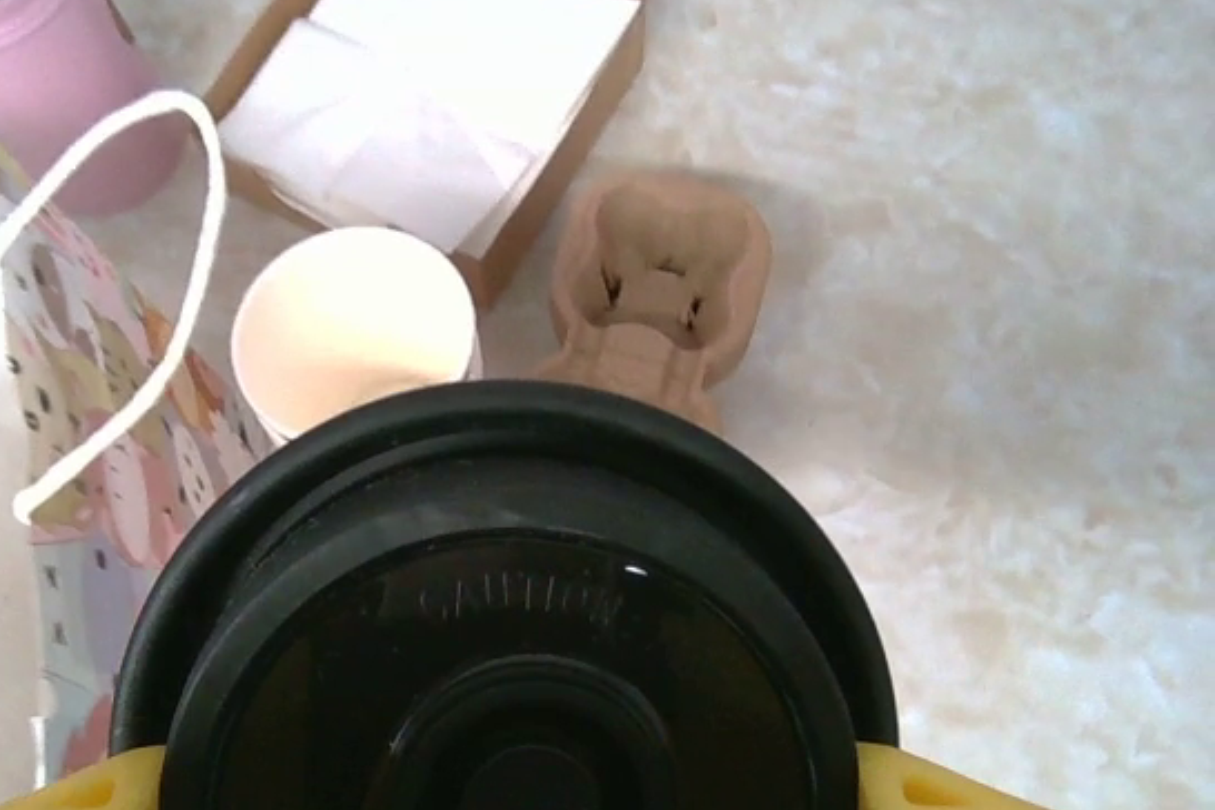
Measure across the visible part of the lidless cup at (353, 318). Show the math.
Physical span ≈ 8.7 cm
Edge pixels: (231, 361), (460, 282)
Span in the image = √((460 − 231)² + (361 − 282)²) = 242 px
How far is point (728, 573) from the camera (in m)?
0.08
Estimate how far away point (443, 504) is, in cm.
8.0
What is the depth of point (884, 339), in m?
0.50
